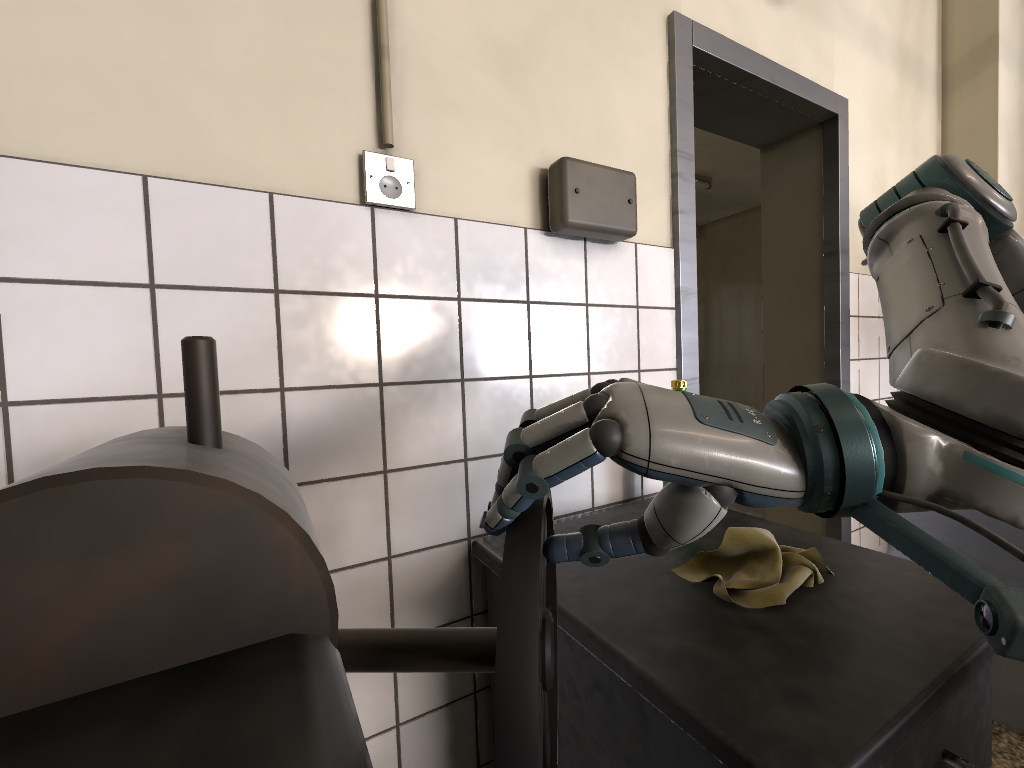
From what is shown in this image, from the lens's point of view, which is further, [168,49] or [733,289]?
[733,289]

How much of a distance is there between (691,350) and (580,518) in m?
0.511

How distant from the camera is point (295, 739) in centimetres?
10.3

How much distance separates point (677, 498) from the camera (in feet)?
0.693

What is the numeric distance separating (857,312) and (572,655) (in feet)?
5.199

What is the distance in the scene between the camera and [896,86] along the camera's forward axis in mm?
1688

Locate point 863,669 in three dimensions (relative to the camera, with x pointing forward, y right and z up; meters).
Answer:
(0.459, 0.360, -0.292)

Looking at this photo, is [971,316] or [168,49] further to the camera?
[168,49]

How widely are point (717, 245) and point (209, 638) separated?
16.639ft

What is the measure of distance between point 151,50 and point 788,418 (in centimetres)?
87.5

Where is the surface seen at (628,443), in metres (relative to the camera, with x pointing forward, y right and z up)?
(0.197, 0.051, -0.026)

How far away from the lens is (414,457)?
2.605ft

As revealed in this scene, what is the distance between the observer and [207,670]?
12.8cm

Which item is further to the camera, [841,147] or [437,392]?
[841,147]

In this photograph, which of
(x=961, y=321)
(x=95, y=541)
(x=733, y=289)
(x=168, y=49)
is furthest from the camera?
(x=733, y=289)

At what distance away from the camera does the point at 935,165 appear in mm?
399

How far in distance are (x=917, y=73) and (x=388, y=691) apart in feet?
8.918

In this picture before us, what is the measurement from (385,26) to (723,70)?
94.2 cm

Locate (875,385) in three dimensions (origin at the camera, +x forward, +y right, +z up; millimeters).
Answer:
(1634, 1323, -5)

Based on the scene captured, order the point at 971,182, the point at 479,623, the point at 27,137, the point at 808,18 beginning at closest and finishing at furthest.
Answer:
the point at 971,182 < the point at 27,137 < the point at 479,623 < the point at 808,18

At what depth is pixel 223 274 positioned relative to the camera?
65.0 cm

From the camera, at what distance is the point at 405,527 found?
2.586 ft

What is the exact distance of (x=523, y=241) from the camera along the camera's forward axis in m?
0.896
